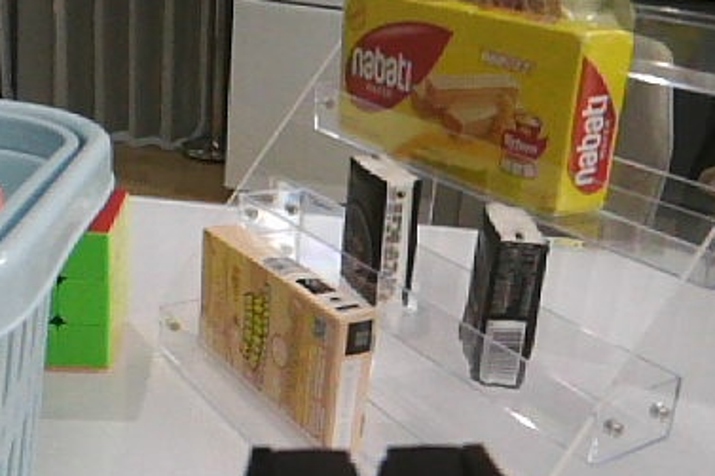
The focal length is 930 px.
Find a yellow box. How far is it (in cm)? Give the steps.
Pixel: (501, 97)
Edges: (463, 180), (492, 8)
Span in pixels = √((492 - 463)² + (180 - 8)²) = 174 px
Actual span ≈ 9.3 cm
Depth = focal length · actual span / span in pixels = 930 · 9.3 / 174 = 49.7 cm
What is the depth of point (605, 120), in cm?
46.8
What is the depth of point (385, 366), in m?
0.617
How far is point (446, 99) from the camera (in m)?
0.524
